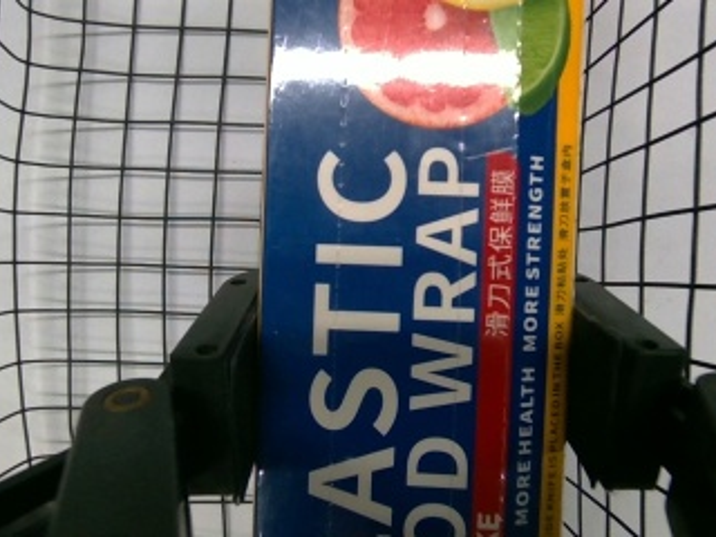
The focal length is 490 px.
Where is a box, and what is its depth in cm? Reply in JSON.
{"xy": [421, 151], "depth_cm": 6.8}
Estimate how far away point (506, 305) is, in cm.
6.8
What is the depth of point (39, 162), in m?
0.14
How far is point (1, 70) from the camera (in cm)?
13.7
